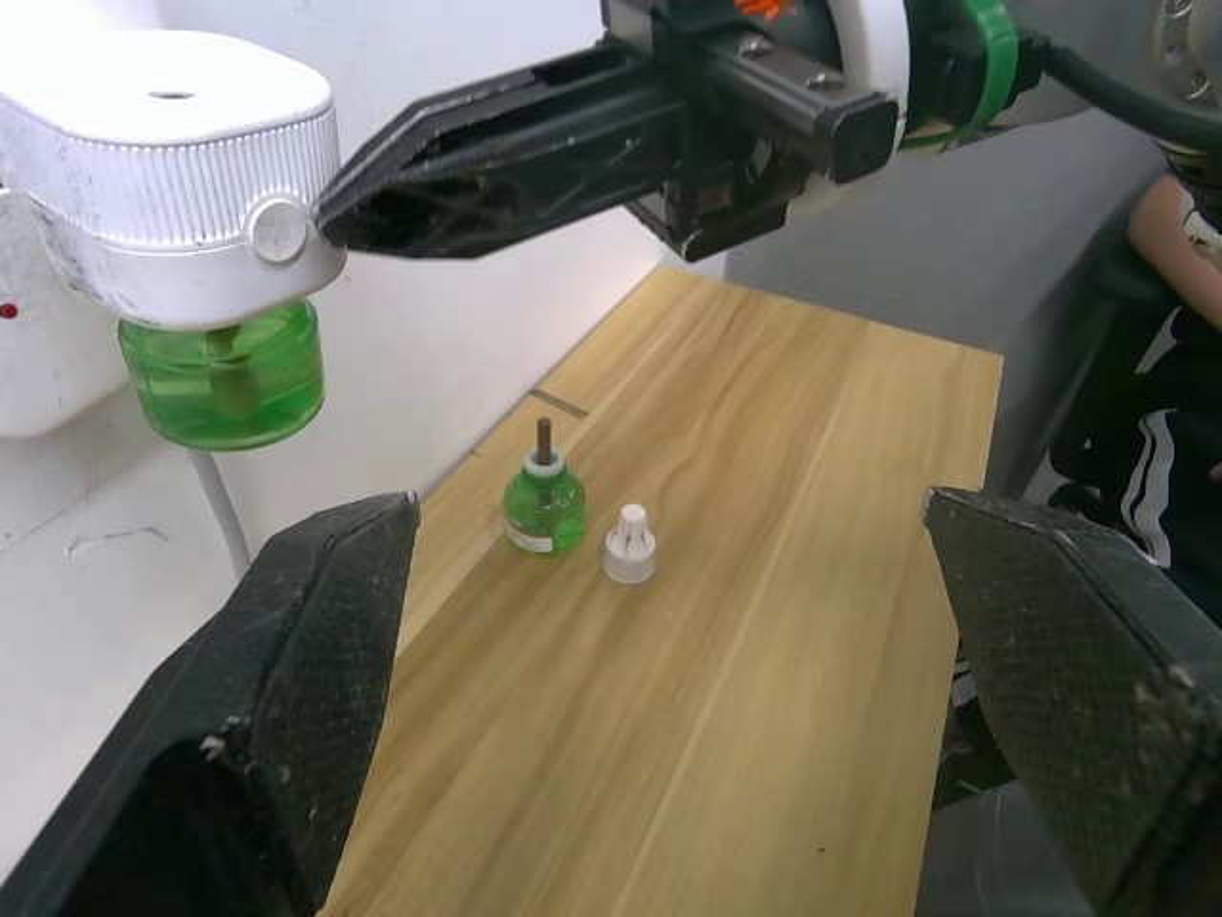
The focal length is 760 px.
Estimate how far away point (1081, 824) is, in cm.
7.0
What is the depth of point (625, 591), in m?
0.407
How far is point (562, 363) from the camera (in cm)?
55.7
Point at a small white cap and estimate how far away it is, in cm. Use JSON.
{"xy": [627, 543], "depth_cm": 39.2}
